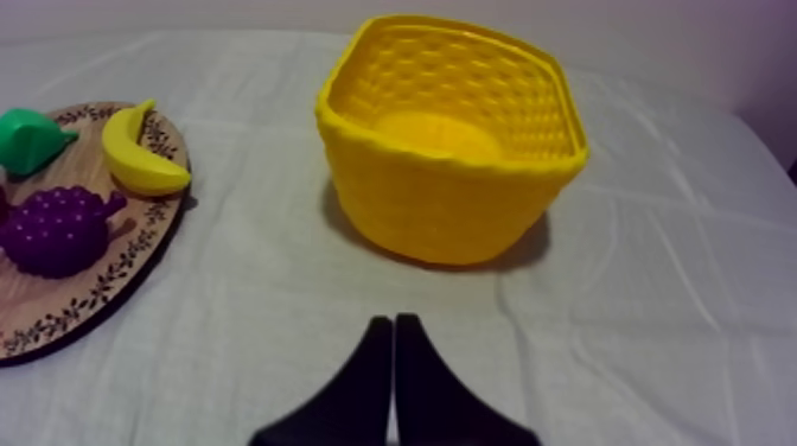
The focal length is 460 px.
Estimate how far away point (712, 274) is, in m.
0.386
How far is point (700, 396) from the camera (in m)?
0.290
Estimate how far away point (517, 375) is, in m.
0.288
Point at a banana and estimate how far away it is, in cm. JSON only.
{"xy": [147, 173], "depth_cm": 30.8}
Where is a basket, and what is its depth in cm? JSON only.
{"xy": [450, 126], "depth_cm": 46.5}
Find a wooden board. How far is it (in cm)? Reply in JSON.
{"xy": [51, 308], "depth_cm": 24.6}
